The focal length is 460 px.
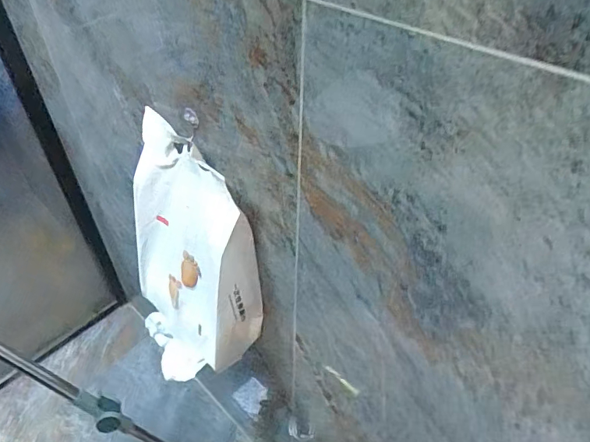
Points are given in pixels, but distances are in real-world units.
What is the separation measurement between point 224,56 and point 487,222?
0.854 feet

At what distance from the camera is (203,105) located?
1.595ft

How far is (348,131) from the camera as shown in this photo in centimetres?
36.5

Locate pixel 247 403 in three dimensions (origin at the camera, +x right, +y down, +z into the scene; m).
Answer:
(-0.133, 0.489, 1.240)

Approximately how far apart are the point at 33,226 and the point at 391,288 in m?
1.54

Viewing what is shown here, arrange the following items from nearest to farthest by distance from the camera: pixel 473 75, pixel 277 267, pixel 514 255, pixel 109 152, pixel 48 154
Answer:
pixel 473 75 → pixel 514 255 → pixel 277 267 → pixel 109 152 → pixel 48 154

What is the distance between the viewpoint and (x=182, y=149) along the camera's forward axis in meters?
0.55

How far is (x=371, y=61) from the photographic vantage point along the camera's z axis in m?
0.32

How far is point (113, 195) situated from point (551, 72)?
86.0cm

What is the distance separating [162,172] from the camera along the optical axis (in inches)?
23.71

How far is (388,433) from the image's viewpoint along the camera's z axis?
0.61 m

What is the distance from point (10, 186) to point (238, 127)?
56.29 inches

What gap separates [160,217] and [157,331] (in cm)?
25.1

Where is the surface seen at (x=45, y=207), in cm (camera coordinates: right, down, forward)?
(-91.3, -4.9, 155.8)

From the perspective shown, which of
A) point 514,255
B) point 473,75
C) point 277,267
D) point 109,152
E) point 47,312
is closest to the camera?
point 473,75

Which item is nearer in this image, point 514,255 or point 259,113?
point 514,255

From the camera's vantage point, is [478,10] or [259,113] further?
[259,113]

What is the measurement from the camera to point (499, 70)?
0.27 m

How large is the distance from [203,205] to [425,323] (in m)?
0.29

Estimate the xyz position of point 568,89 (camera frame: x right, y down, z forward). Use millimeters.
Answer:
(135, -67, 250)

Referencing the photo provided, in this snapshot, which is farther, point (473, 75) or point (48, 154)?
point (48, 154)

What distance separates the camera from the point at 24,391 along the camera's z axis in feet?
4.09

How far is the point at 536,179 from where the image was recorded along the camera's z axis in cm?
28.7
